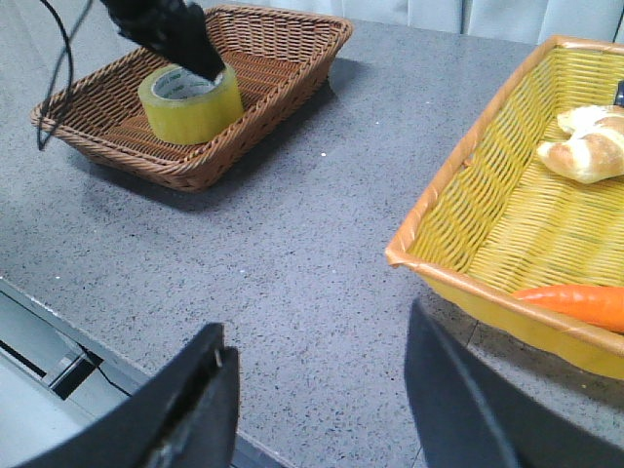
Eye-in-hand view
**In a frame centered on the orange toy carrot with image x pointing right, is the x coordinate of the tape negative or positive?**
negative

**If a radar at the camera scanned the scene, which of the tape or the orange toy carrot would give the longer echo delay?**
the tape

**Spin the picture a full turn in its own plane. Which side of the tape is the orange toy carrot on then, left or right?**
right

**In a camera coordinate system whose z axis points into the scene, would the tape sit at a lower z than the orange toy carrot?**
no

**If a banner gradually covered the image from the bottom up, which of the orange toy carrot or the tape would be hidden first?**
the orange toy carrot

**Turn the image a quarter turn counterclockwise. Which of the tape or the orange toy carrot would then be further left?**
the tape

